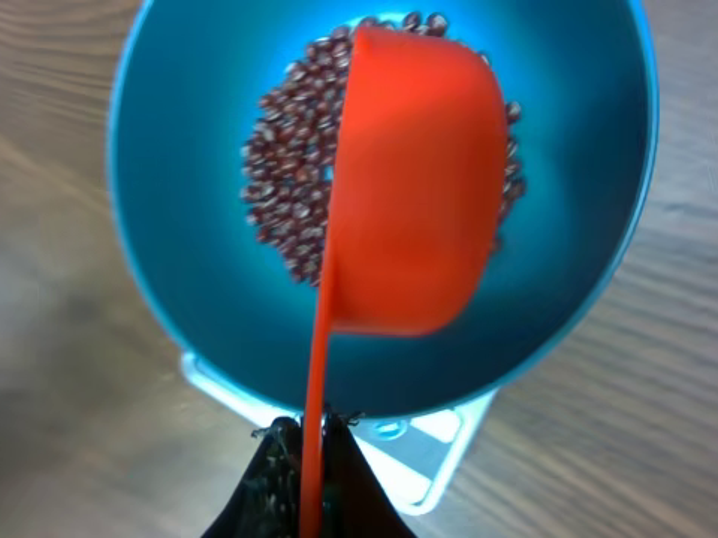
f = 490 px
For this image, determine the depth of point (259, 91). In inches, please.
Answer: Close to 7.9 inches.
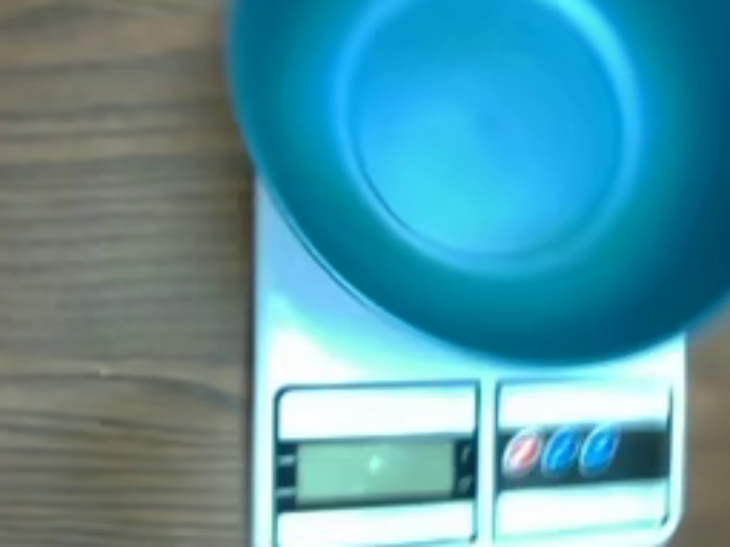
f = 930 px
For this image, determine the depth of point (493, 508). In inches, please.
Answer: Close to 12.5 inches.
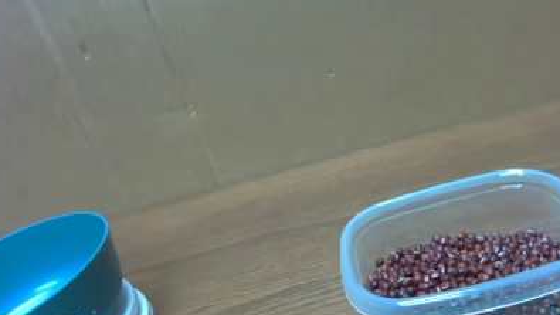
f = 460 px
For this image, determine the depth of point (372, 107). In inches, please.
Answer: Close to 23.8 inches.
